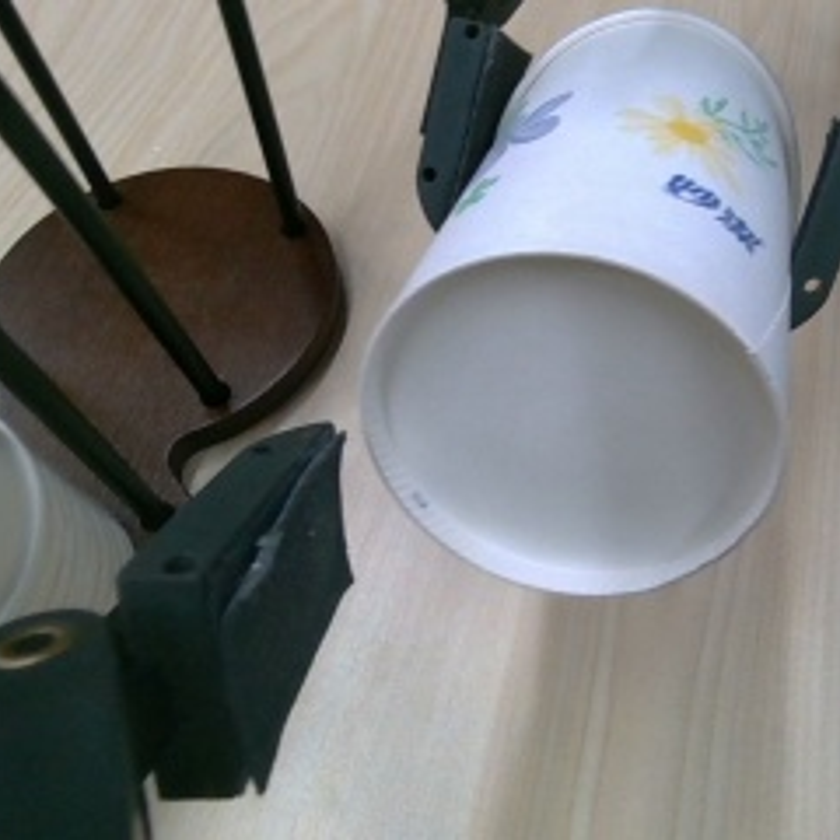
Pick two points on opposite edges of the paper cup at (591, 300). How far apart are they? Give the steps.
Actual size ≈ 4.6 cm
Endpoints: (404, 293), (786, 309)
Apparent size = √((786 - 404)² + (309 - 293)²) = 382 px
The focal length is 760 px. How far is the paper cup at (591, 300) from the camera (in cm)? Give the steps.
Distance from the camera = focal length × actual size / apparent size = 760 × 4.6 / 382 = 9.2 cm
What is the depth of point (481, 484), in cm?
10.5
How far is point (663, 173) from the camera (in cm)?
9.5
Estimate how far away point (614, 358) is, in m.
0.089
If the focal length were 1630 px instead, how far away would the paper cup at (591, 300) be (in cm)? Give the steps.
Distance from the camera = focal length × actual size / apparent size = 1630 × 4.6 / 382 = 19.6 cm
